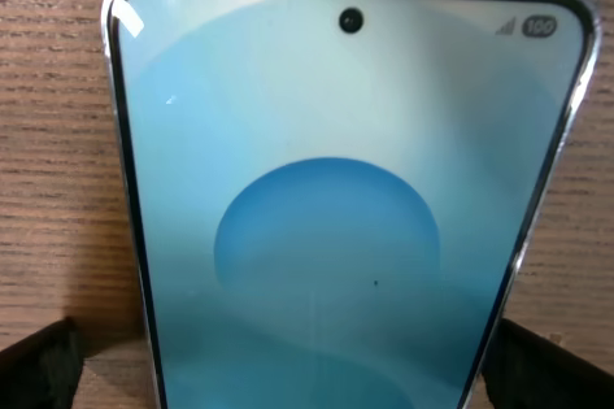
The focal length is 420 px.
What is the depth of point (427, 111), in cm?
6.6
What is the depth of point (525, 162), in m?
0.070
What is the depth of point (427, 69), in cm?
6.3
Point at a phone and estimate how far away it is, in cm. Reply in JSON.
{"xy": [347, 107], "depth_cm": 6.5}
